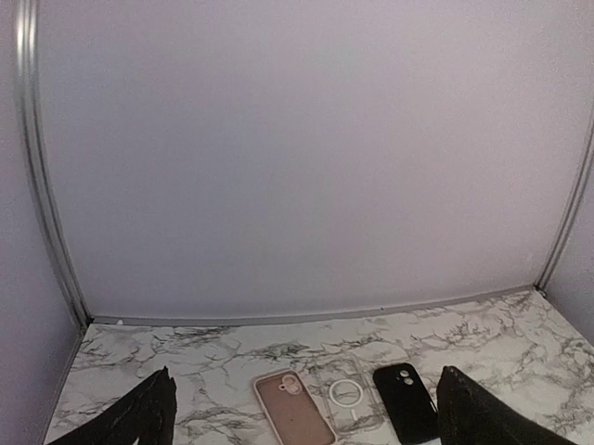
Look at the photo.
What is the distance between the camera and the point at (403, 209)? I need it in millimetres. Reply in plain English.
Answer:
The point at (403, 209) sits 565 millimetres from the camera.
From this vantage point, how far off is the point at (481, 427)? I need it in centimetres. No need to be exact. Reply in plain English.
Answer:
The point at (481, 427) is at a depth of 6 centimetres.
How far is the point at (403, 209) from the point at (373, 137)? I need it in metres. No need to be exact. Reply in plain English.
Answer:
Going straight from the point at (403, 209) to the point at (373, 137) covers 0.15 metres.
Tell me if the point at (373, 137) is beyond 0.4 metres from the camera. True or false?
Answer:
True
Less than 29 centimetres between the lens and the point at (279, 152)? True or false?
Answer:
False
